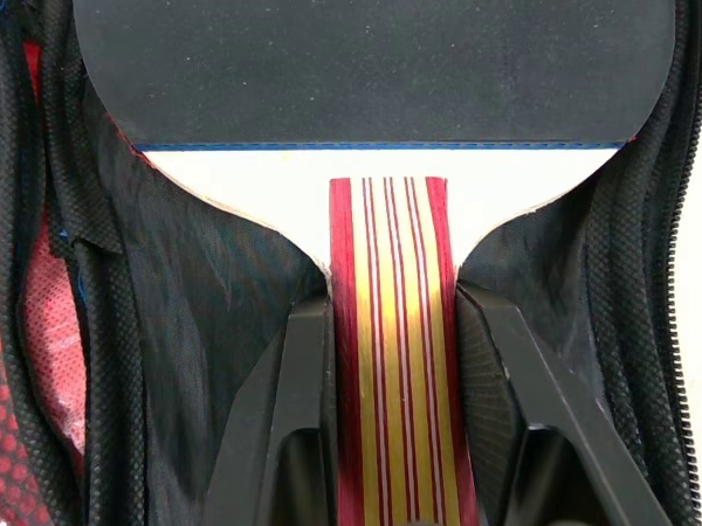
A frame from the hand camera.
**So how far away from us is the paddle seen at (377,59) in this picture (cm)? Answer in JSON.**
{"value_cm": 10.3}

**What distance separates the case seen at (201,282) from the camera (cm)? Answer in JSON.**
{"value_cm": 10.6}

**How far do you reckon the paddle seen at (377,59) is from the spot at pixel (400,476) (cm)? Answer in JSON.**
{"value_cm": 8.6}

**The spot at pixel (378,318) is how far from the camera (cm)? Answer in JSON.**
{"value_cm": 8.7}

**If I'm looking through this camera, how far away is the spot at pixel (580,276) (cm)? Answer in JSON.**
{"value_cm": 11.1}

